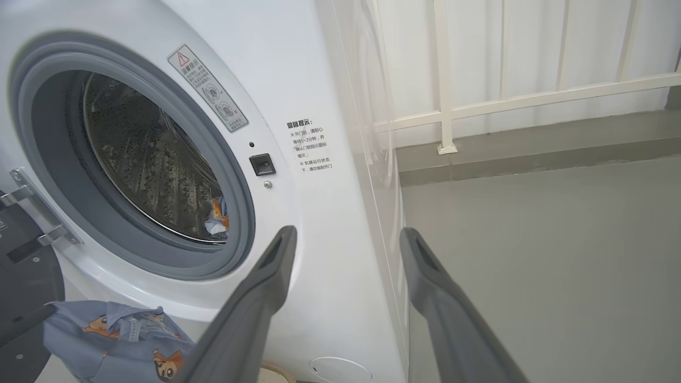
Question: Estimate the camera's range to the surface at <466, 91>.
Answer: Approx. 30 in.

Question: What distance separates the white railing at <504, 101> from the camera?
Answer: Approx. 29 in.

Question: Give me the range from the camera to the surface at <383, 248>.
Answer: Approx. 11 in.

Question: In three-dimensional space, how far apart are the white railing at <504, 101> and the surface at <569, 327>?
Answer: Approx. 23 in.

